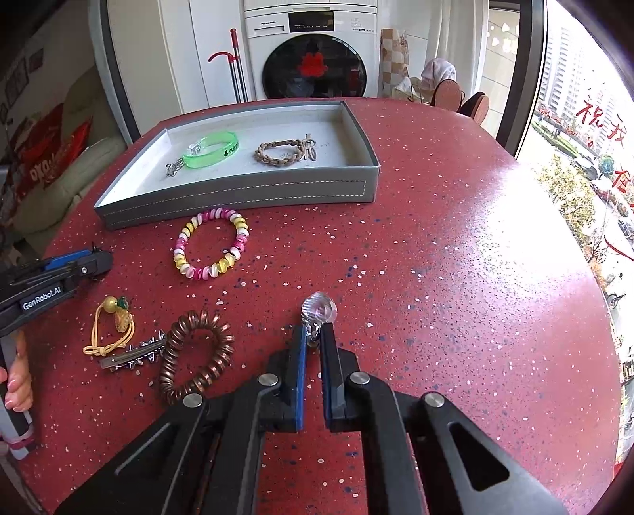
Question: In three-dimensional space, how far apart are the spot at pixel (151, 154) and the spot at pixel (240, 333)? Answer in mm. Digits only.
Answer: 315

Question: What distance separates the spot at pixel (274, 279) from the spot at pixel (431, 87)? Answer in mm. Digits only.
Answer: 1018

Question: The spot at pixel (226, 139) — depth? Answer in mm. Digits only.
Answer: 283

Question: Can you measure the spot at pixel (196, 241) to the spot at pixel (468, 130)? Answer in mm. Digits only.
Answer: 479

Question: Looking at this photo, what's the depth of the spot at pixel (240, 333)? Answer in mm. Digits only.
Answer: 138

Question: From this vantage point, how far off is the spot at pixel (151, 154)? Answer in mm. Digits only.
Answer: 274

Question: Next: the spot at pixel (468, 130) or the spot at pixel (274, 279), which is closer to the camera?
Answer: spot at pixel (274, 279)

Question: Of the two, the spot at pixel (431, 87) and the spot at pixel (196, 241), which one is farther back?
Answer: spot at pixel (431, 87)

